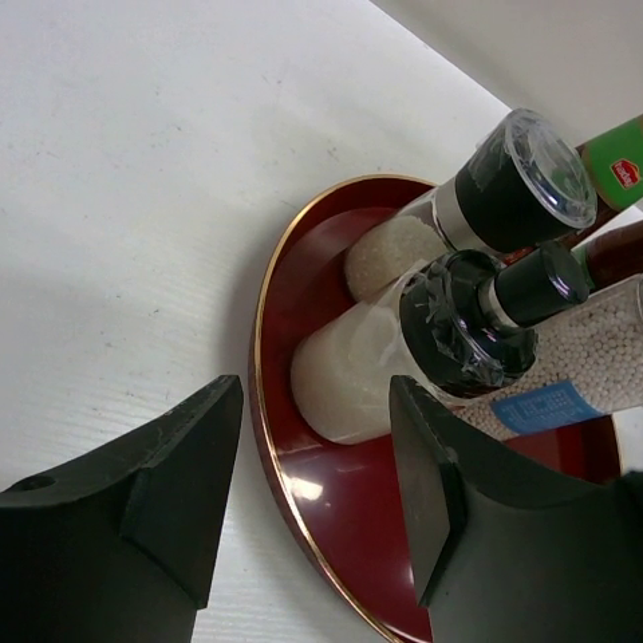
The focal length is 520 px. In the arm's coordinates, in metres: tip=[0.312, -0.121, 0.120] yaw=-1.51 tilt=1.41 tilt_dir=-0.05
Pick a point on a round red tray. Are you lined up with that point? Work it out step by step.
Round red tray: pixel (335, 492)
Going straight down, the gripper lands at: (177, 464)
Offset right in the image ≈ 0.082 m
Offset up in the image ≈ -0.003 m
Image right, in the arm's axes = (cos(yaw), sin(yaw)) = (cos(-1.51), sin(-1.51)) = (0.061, -0.998)
Image up, in the arm's axes = (-sin(yaw), cos(yaw)) = (0.998, 0.061)
Move = offset right × image right + offset up × image up = 0.082 × (0.061, -0.998) + (-0.003) × (0.998, 0.061) = (0.002, -0.082) m
Goal = tip + move = (0.312, -0.121) + (0.002, -0.082) = (0.314, -0.203) m
Length of the move = √(0.002² + (-0.082)²) = 0.082 m
Lined up (within 0.02 m)? 0.082 ≥ 0.02, so no
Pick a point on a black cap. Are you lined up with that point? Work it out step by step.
Black cap: pixel (544, 284)
Going straight down, the gripper lands at: (177, 464)
Offset right in the image ≈ 0.068 m
Offset up in the image ≈ 0.040 m
Image right, in the arm's axes = (cos(yaw), sin(yaw)) = (cos(-1.51), sin(-1.51)) = (0.061, -0.998)
Image up, in the arm's axes = (-sin(yaw), cos(yaw)) = (0.998, 0.061)
Move = offset right × image right + offset up × image up = 0.068 × (0.061, -0.998) + 0.040 × (0.998, 0.061) = (0.044, -0.065) m
Goal = tip + move = (0.312, -0.121) + (0.044, -0.065) = (0.356, -0.186) m
Length of the move = √(0.044² + (-0.065)²) = 0.078 m
Lined up (within 0.02 m)? 0.078 ≥ 0.02, so no
